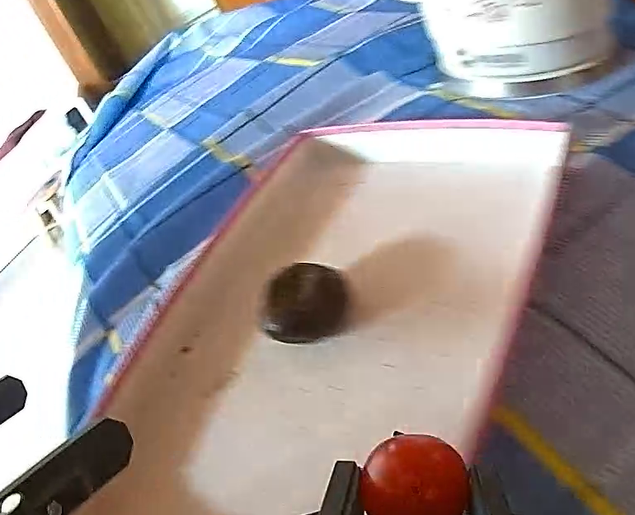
The depth of the spot at pixel x=92, y=84 is 247.4 centimetres.
distance from the spot at pixel x=397, y=8 to the spot at pixel x=0, y=189 is roughly 205.8 centimetres
The direct distance between the spot at pixel x=613, y=320 and the spot at pixel x=92, y=84 works out to 284.6 centimetres.
In this photo, of the spot at pixel x=397, y=8 and the spot at pixel x=613, y=320, the more distant one is the spot at pixel x=397, y=8.
The camera is separated from the spot at pixel x=177, y=88 by 76.4 centimetres.
Seen from the camera, the spot at pixel x=175, y=63 lies at a depth of 84.9 centimetres.
Measured from the camera, the spot at pixel x=0, y=189 is 197.4 centimetres away.
